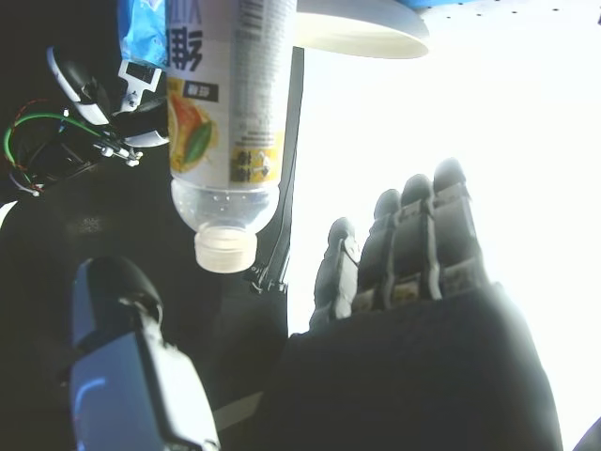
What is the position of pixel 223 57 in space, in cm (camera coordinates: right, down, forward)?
(-4.0, -7.1, 12.2)

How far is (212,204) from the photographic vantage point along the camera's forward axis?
5.93 inches

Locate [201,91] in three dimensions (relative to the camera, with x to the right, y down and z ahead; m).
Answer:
(-0.052, -0.059, 0.127)

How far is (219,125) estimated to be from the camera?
0.133m

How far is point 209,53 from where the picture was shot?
0.396ft

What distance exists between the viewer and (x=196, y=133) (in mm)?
135

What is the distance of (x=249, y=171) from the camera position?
0.146 metres

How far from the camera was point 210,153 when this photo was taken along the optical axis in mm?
139

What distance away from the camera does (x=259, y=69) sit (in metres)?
0.129

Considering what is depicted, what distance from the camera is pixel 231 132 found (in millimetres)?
136

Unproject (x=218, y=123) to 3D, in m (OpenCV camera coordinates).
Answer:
(-0.046, -0.047, 0.133)

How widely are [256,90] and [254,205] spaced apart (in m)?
0.057

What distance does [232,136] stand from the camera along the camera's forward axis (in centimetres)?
13.7
